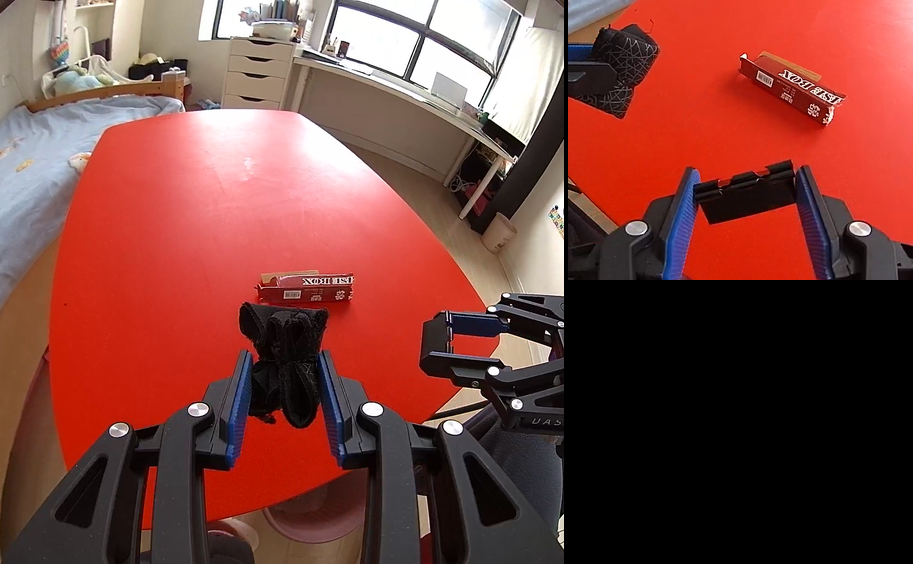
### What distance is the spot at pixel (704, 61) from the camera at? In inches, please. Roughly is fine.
11 inches

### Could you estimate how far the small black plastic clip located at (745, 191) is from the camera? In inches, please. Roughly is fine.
4 inches

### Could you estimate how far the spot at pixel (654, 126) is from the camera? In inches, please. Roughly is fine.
10 inches

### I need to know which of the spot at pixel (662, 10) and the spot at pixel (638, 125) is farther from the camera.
the spot at pixel (662, 10)

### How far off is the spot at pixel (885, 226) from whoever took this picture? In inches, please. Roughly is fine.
7 inches

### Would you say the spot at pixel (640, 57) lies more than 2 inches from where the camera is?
yes

